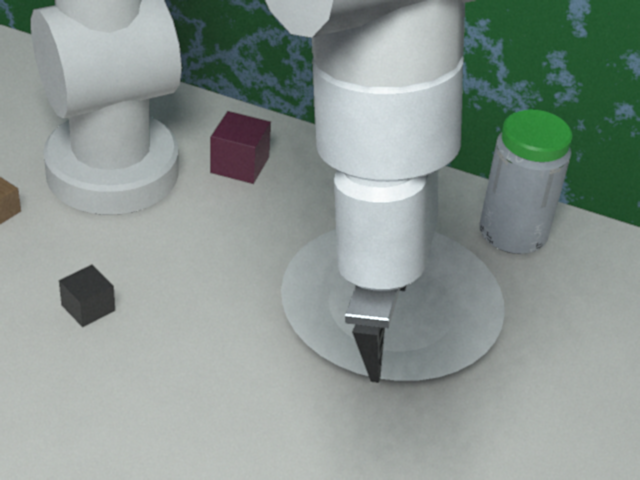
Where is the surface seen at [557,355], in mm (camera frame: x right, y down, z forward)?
(198, 97, 991)

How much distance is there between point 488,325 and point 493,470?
0.14 metres

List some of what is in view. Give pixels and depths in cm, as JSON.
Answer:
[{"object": "plate", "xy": [423, 318], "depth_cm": 100.6}, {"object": "block", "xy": [87, 295], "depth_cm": 95.9}]

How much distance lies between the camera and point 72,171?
1070mm

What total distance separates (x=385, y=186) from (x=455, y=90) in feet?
0.18

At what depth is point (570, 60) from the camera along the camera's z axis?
1.43 metres

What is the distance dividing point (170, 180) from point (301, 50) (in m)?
0.54

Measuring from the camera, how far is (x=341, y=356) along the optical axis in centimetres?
95.5

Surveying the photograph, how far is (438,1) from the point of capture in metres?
0.53

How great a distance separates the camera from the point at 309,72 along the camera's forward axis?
1604mm

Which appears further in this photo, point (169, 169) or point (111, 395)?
point (169, 169)

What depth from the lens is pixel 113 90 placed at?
1006mm

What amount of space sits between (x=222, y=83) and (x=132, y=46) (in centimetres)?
68.5

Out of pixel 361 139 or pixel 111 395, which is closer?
pixel 361 139

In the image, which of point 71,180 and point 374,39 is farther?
point 71,180

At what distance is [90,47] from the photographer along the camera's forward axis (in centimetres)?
98.1

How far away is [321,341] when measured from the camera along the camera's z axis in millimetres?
966

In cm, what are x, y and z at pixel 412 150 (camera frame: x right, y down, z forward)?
(4.4, -4.3, 56.3)
